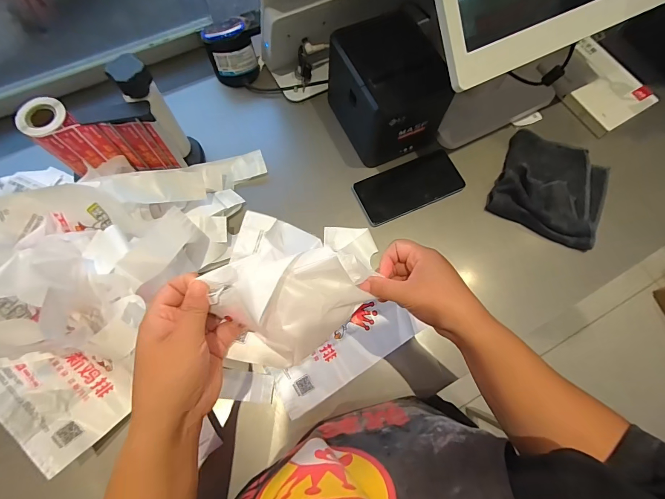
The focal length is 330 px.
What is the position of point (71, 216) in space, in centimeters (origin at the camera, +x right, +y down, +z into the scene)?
(-32.6, -4.2, 41.7)

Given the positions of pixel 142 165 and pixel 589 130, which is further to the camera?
pixel 589 130

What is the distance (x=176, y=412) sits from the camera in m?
0.237

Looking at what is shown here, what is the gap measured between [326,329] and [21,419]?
338 millimetres

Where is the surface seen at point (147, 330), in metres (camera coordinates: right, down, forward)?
(-0.140, 0.061, 0.254)

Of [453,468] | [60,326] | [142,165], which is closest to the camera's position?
[453,468]

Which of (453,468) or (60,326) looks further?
(60,326)

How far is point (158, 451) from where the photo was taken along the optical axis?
0.766ft

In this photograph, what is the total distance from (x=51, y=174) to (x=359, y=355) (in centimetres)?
51.6

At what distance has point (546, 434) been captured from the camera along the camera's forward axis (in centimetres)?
27.4

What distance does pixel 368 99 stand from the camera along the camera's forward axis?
0.423 m

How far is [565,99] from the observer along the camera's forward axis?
22.22 inches

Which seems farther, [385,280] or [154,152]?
[154,152]

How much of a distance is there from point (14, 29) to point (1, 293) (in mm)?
566

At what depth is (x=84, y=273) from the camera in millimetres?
345

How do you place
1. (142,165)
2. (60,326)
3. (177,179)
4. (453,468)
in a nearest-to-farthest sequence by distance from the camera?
(453,468) → (60,326) → (177,179) → (142,165)

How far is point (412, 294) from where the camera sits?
0.310 m

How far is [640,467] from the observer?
246mm

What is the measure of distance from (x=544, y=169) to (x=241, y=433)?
0.582 m

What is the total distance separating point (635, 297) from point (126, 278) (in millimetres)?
1730

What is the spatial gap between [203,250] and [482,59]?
395mm

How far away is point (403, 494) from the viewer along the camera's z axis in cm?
23.0

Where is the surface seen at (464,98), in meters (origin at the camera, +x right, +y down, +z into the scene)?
(0.209, -0.241, 0.532)
